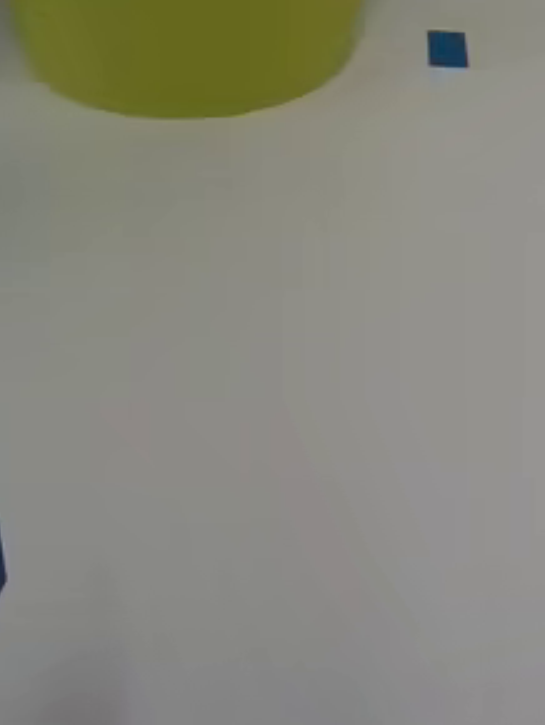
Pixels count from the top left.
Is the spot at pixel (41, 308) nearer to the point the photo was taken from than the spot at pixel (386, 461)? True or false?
false
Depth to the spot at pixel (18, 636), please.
24.6 cm or so.
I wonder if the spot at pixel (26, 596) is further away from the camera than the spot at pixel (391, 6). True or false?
false
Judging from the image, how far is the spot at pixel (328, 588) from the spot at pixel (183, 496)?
That's roughly 4.8 cm.
